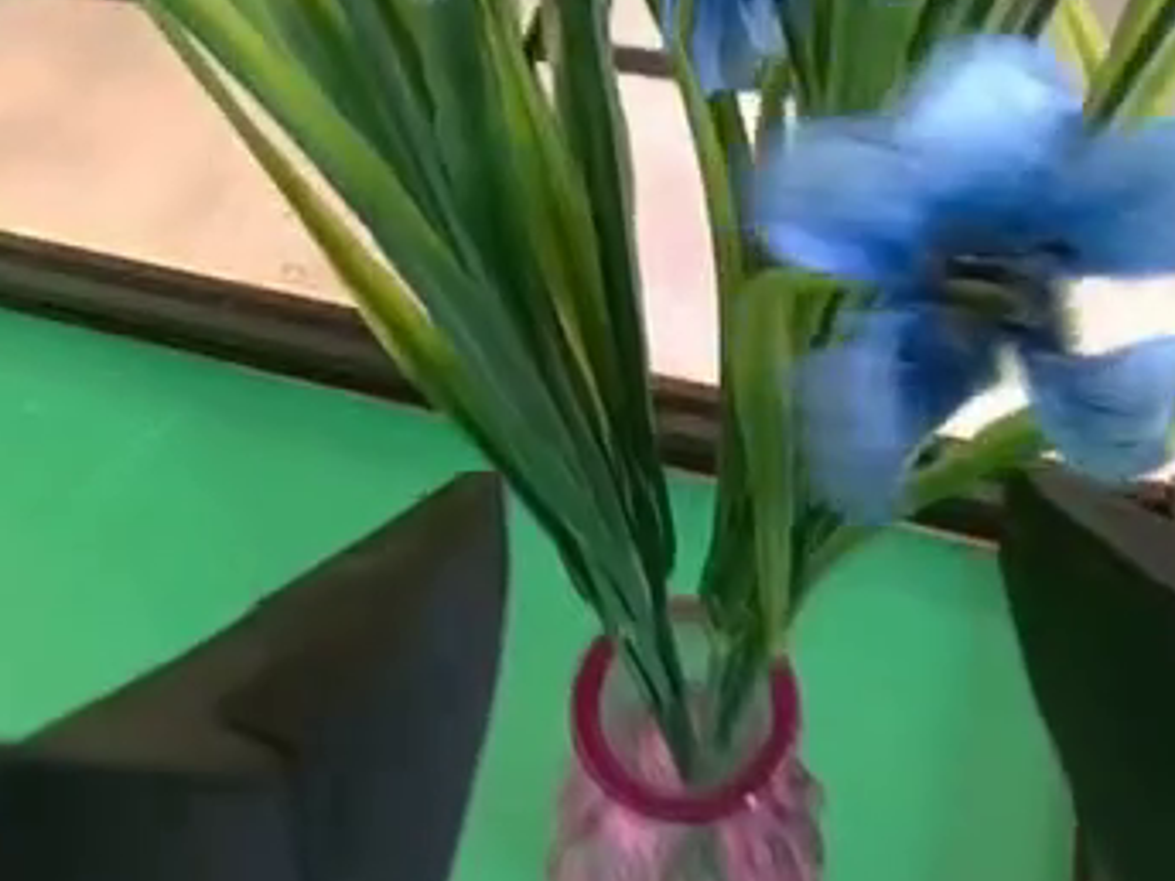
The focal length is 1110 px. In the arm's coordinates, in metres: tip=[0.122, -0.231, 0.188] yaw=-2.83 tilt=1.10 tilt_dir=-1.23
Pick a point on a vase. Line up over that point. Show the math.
Vase: at (688, 858)
Spot straight below the gripper: (738, 805)
Gap right in the image: about -0.008 m
Gap up in the image: about 0.007 m, after correcting for the viewing angle (in raw pixels, the point is below the landing spot)
Image right, in the arm's axes = (cos(yaw), sin(yaw)) = (cos(-2.83), sin(-2.83)) = (-0.952, -0.307)
Image up, in the arm's axes = (-sin(yaw), cos(yaw)) = (0.307, -0.952)
Move = gap right * image right + gap up * image up = -0.008 * (-0.952, -0.307) + 0.007 * (0.307, -0.952) = (0.010, -0.004) m
Goal = tip + move = (0.122, -0.231) + (0.010, -0.004) = (0.132, -0.235) m
Distance to move = sqrt(0.010^2 + (-0.004)^2) = 0.011 m
Already lined up (within 0.02 m)? 0.011 < 0.02, so yes
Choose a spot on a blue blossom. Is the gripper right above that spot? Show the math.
Blue blossom: at (961, 199)
Spot straight below the gripper: (738, 805)
Gap right in the image: about 0.016 m
Gap up in the image: about 0.006 m
Image right, in the arm's axes = (cos(yaw), sin(yaw)) = (cos(-2.83), sin(-2.83)) = (-0.952, -0.307)
Image up, in the arm's axes = (-sin(yaw), cos(yaw)) = (0.307, -0.952)
Move = gap right * image right + gap up * image up = 0.016 * (-0.952, -0.307) + 0.006 * (0.307, -0.952) = (-0.013, -0.011) m
Goal = tip + move = (0.122, -0.231) + (-0.013, -0.011) = (0.109, -0.242) m
Distance to move = sqrt((-0.013)^2 + (-0.011)^2) = 0.017 m
Lined up (within 0.02 m)? 0.017 < 0.02, so yes
